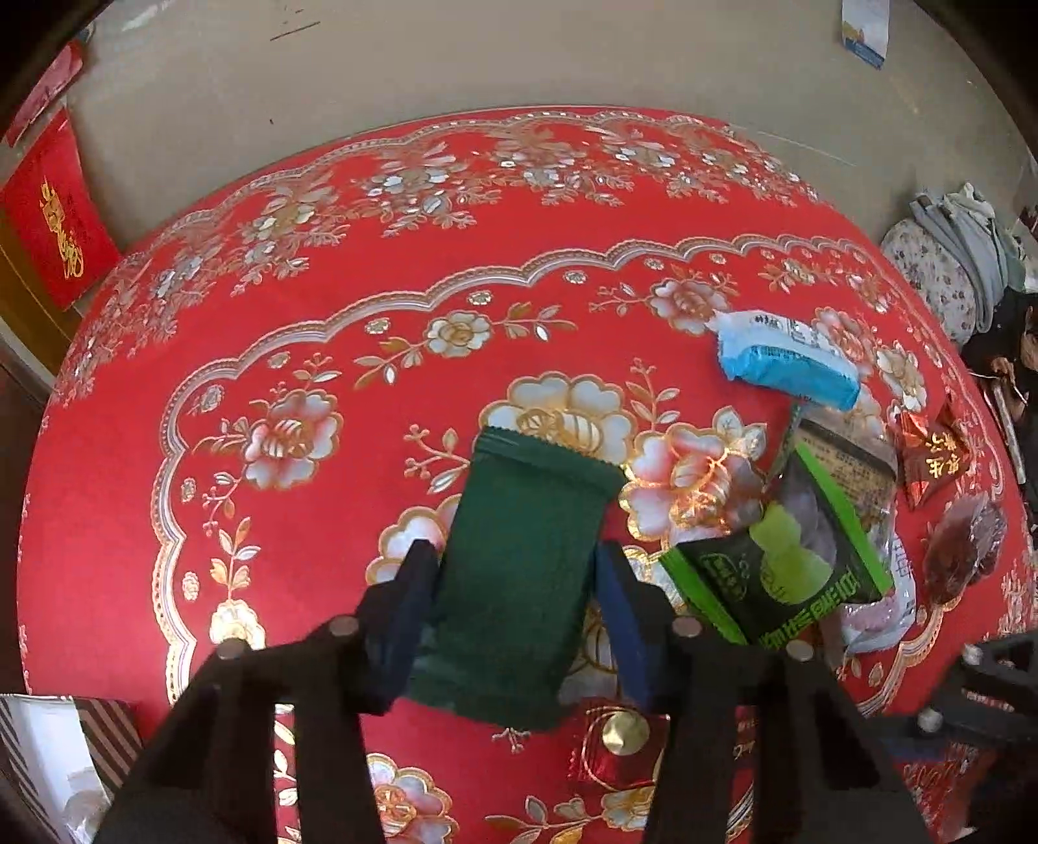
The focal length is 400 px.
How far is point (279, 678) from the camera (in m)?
0.062
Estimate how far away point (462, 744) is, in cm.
9.9
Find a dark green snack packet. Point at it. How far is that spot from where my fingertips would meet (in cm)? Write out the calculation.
Where the fingertips would meet: pixel (512, 550), depth: about 13.1 cm
Dark green snack packet: pixel (503, 634), depth: about 10.8 cm
Ahead = object depth - fingertip depth = 10.8 - 13.1 = -2.3 cm
Right of the fingertips: about -0.3 cm
Down from the fingertips: about 2.1 cm
Straight-line distance = sqrt(ahead^2 + right^2 + down^2) = sqrt((-2.3)^2 + (-0.3)^2 + 2.1^2) = 3.1 cm
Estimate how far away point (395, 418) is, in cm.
15.1
